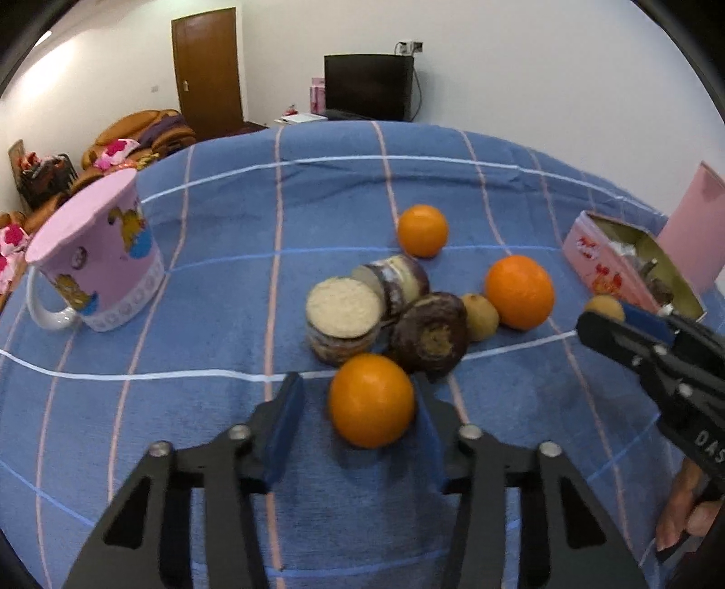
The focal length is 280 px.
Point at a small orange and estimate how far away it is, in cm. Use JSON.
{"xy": [371, 400], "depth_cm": 9.7}
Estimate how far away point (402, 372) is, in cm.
10.8
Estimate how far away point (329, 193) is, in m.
0.213
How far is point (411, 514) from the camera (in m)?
0.089
